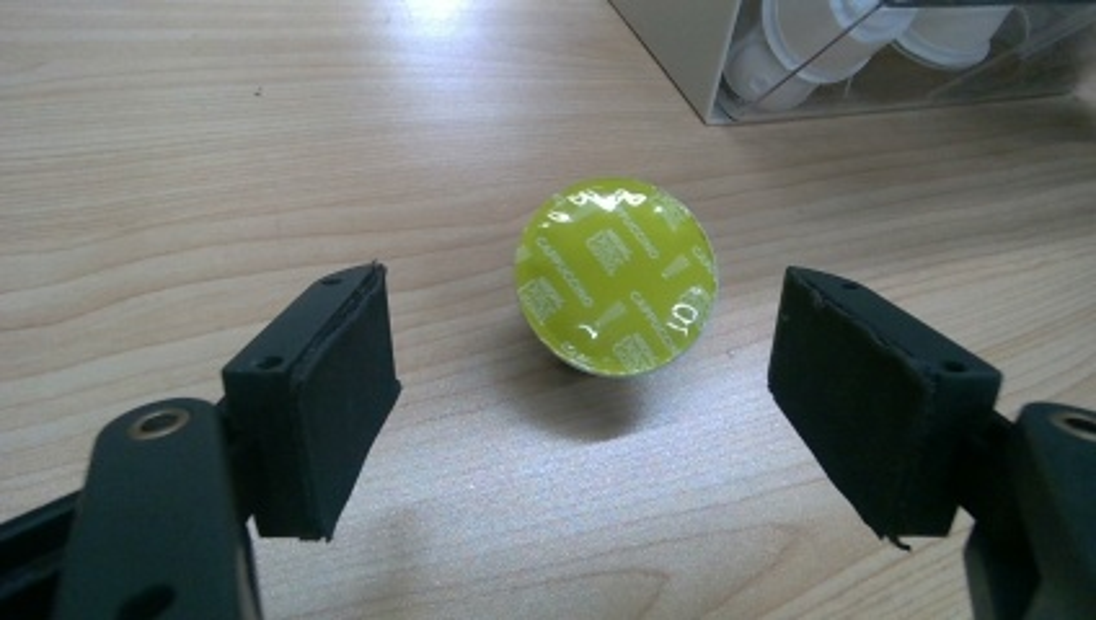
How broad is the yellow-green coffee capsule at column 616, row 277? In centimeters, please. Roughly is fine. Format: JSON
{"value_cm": 5}
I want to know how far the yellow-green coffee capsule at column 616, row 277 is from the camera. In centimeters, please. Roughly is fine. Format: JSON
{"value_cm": 14}
